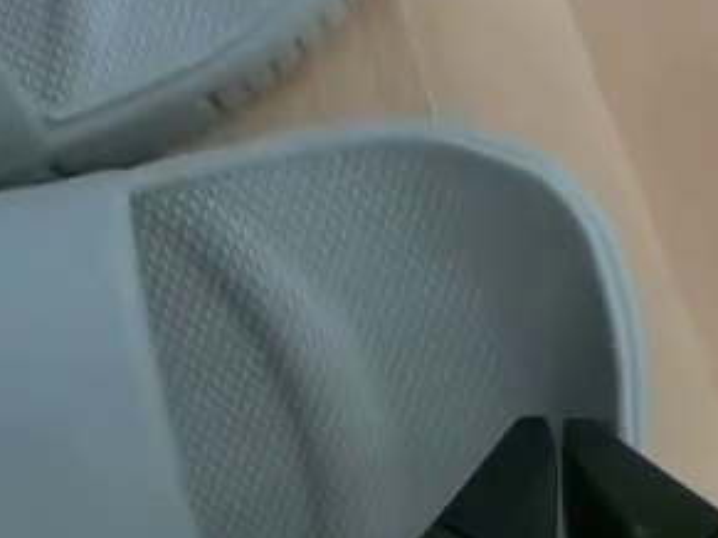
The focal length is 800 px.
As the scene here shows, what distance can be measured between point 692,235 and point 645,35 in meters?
0.048

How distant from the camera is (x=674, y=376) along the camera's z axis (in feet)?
0.578

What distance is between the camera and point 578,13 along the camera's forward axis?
0.183m

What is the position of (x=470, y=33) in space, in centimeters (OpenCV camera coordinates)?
(2.6, -5.4, 18.5)

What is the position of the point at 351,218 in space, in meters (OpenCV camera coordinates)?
(-0.001, -0.008, 0.137)

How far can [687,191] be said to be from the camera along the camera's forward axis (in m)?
0.179

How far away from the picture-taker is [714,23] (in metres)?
0.180

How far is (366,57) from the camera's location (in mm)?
186

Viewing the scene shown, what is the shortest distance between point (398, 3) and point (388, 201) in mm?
70

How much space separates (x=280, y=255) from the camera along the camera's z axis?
13.8cm

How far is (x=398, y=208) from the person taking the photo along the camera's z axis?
0.445 ft

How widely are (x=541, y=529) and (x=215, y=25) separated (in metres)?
0.125

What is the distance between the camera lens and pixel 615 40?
0.182m

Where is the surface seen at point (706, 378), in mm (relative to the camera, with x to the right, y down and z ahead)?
(81, 25, 176)

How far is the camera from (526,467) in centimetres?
8.4

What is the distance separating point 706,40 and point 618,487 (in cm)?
13.8
